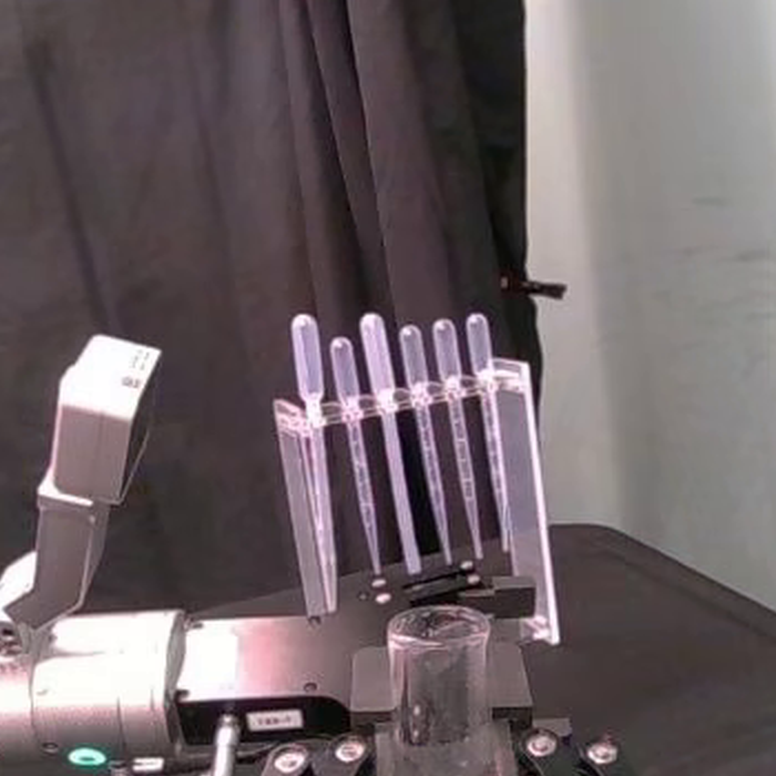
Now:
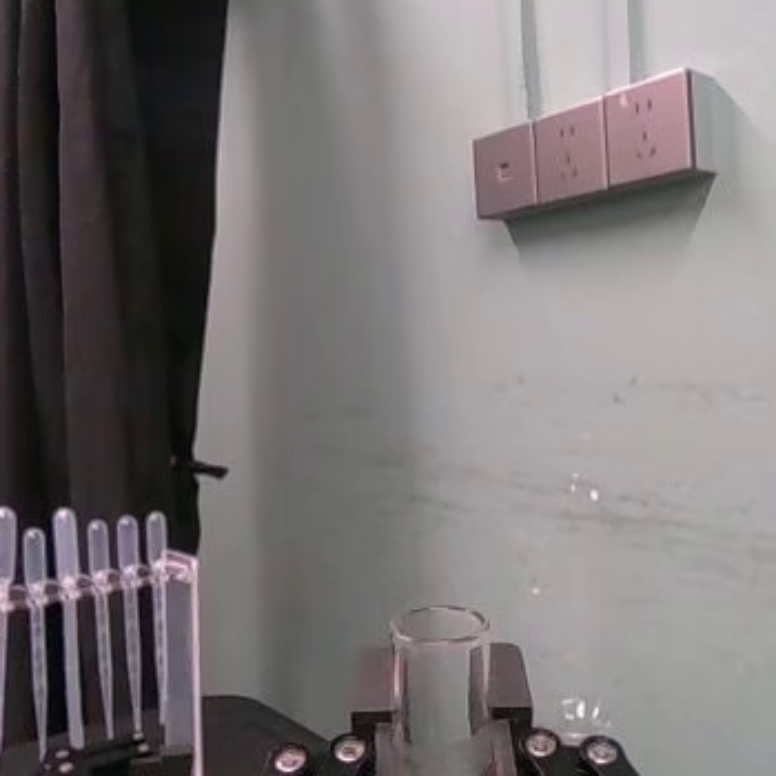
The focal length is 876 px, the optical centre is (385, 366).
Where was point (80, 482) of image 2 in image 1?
[403, 304]
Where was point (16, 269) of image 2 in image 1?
[317, 89]
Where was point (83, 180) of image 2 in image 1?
out of view
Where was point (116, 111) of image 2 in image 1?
out of view
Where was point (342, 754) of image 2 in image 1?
on the gripper
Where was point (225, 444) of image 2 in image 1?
[560, 263]
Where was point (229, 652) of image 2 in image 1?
[584, 483]
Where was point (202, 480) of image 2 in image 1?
[539, 301]
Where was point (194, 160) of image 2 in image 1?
out of view
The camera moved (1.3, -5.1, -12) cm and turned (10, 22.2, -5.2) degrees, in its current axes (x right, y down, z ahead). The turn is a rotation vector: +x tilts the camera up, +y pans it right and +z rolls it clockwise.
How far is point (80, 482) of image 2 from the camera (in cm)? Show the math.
In image 1: (403, 304)
Lens distortion: small
With the camera's turn undone = (403, 304) rotated by (-10, -22.2, 5.2) degrees = (46, 446)
Disparity in y = 446 − 482 = -36 px
Pixels from centre = 446 − 366 = 80 px
Depth = (focal length × move down − pixels from centre × move ahead) ÷ disparity = (876 × (-5.1) − 80 × (-12)) ÷ (-36) = (-4467.6 − (-960)) ÷ (-36) = -3507.6 ÷ (-36) = 97.4 cm
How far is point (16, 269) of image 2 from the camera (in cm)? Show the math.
In image 1: (317, 89)
Lens distortion: small
With the camera's turn undone = (317, 89) rotated by (-10, -22.2, 5.2) degrees = (-22, 210)
Disparity in y = 210 − 269 = -59 px
Pixels from centre = 210 − 366 = -156 px
Depth = (focal length × move down − pixels from centre × move ahead) ÷ disparity = (876 × (-5.1) − (-156) × (-12)) ÷ (-59) = (-4467.6 − 1872) ÷ (-59) = -6339.6 ÷ (-59) = 107.5 cm
